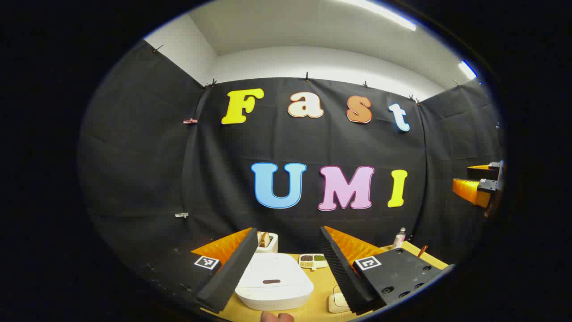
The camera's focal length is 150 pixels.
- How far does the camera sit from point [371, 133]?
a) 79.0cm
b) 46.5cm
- a
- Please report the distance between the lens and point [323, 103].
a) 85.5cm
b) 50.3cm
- a
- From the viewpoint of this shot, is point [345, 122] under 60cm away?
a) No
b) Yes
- a
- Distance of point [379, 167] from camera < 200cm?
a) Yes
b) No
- a
